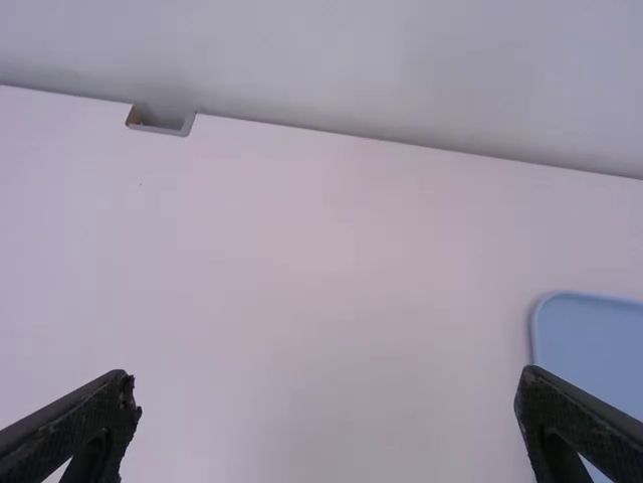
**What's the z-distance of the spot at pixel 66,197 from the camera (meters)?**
0.350

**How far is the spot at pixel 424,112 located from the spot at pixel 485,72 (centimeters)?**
6.6

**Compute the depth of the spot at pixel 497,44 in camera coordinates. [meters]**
0.318

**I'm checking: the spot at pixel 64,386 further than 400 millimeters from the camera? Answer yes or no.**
No

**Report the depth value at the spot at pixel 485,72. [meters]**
0.342

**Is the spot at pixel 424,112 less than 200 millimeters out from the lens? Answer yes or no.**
No

